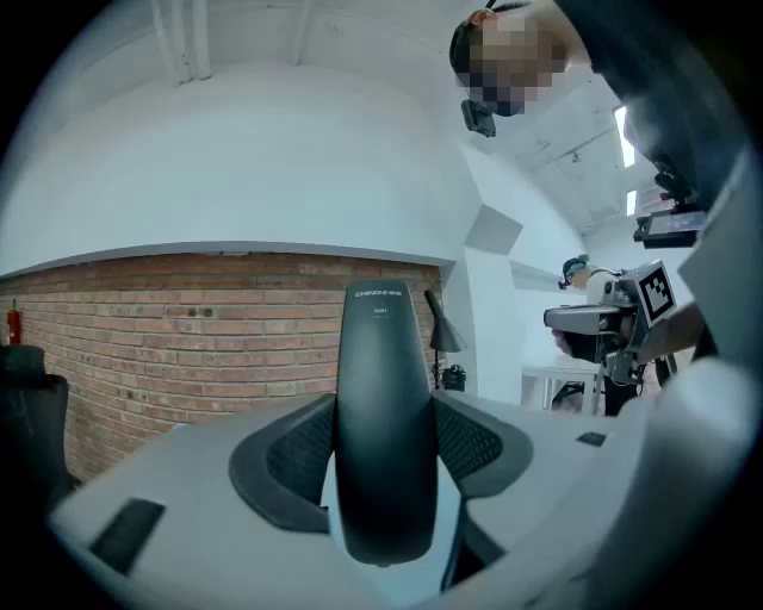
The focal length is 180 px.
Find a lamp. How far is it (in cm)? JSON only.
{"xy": [446, 340], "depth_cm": 62.9}
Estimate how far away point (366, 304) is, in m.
0.124
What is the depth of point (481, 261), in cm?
85.5
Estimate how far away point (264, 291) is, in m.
0.610
